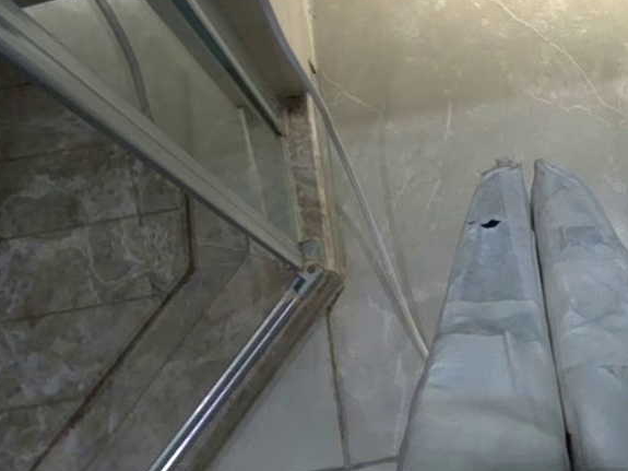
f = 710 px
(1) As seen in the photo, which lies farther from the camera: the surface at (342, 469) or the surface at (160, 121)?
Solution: Of the surface at (342, 469) and the surface at (160, 121), the more remote from the camera is the surface at (342, 469).
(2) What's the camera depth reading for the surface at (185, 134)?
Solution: The distance between the lens and the surface at (185, 134) is 37.9 cm.
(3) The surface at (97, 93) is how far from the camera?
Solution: The depth at the surface at (97, 93) is 28.9 cm.
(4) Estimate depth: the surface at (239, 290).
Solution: In camera coordinates, the surface at (239, 290) has a depth of 57.2 cm.
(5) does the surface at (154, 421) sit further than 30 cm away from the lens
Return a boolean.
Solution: true
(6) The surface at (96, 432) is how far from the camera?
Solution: The surface at (96, 432) sits 57.1 cm from the camera.
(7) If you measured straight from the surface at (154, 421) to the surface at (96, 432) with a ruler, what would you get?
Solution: The surface at (96, 432) lies at a distance from the surface at (154, 421) of about 4.7 cm.
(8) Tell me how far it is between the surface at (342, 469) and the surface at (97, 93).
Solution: The straight-line distance between the surface at (342, 469) and the surface at (97, 93) is 37.1 cm.
